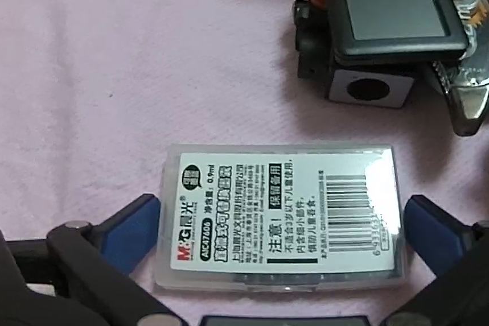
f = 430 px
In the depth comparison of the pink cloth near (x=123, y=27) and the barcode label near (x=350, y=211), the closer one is the barcode label.
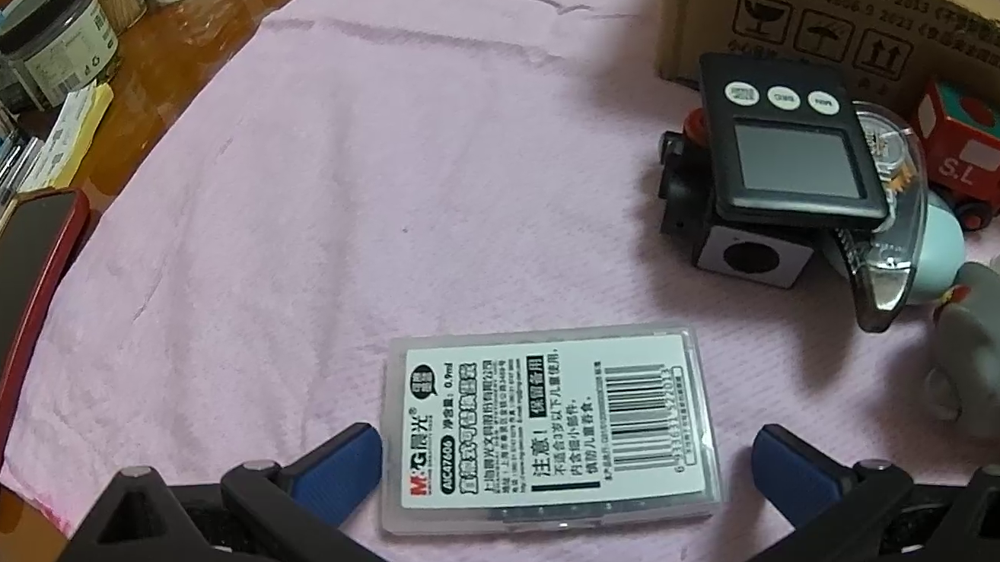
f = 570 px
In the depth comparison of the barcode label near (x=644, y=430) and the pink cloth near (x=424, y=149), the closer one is the barcode label.
